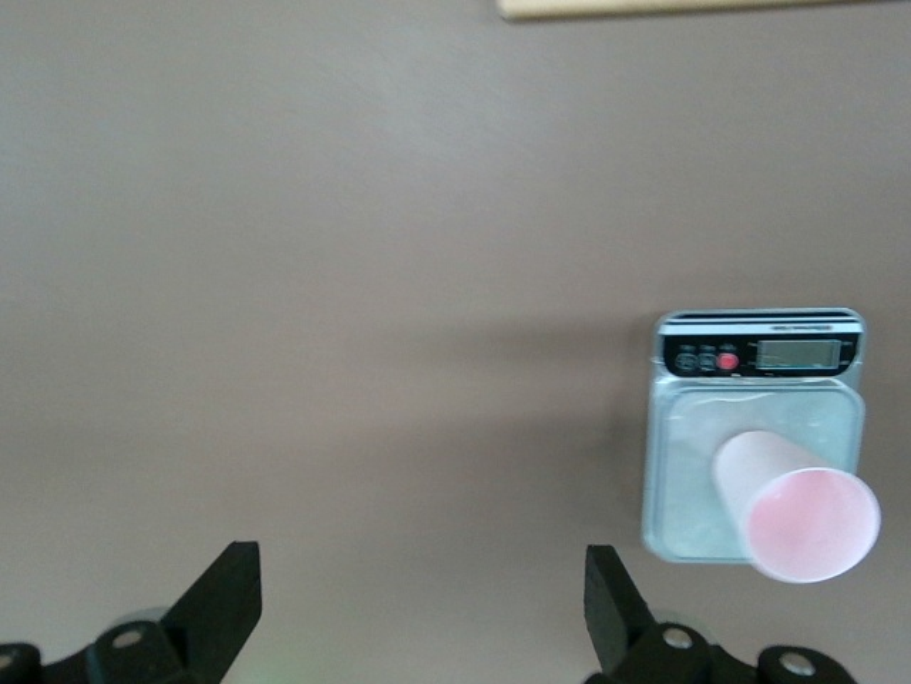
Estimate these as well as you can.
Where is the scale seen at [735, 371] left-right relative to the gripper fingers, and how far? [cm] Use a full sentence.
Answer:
Centering the tool tip on the scale seen at [735, 371] calls for a sideways translation of 20.9 cm right.
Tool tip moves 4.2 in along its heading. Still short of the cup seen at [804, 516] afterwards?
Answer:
Yep.
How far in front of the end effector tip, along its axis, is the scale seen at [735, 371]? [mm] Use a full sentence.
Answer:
In the pointing direction, the distance still to close between the jaws and the scale seen at [735, 371] is 236 mm.
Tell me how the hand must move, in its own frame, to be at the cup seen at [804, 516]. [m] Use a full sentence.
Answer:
It's 0.212 m right, 0.050 m down and 0.152 m forward in the gripper's frame.
